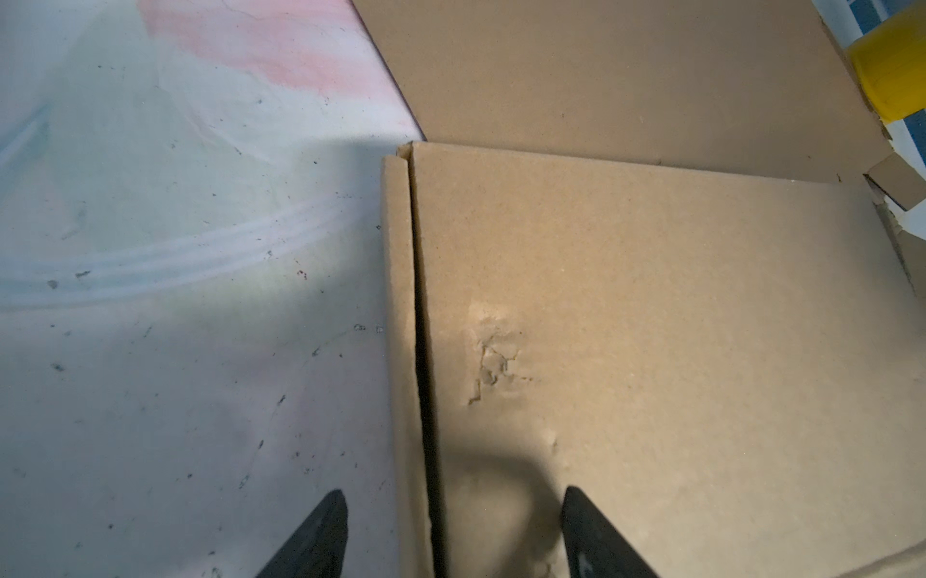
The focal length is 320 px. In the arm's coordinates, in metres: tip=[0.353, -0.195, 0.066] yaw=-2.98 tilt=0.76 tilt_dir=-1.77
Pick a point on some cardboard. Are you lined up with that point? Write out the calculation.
Cardboard: at (673, 326)
Where the gripper would land if lowered vertically: (446, 504)
Gap right in the image ≈ 0.090 m
Gap up in the image ≈ 0.052 m
Image right, in the arm's axes = (cos(yaw), sin(yaw)) = (cos(-2.98), sin(-2.98)) = (-0.987, -0.161)
Image up, in the arm's axes = (-sin(yaw), cos(yaw)) = (0.161, -0.987)
Move = gap right * image right + gap up * image up = 0.090 * (-0.987, -0.161) + 0.052 * (0.161, -0.987) = (-0.080, -0.066) m
New position = tip + move = (0.353, -0.195) + (-0.080, -0.066) = (0.273, -0.261) m
Distance to move = sqrt((-0.080)^2 + (-0.066)^2) = 0.104 m
Lined up (within 0.02 m)? 0.104 >= 0.02, so no
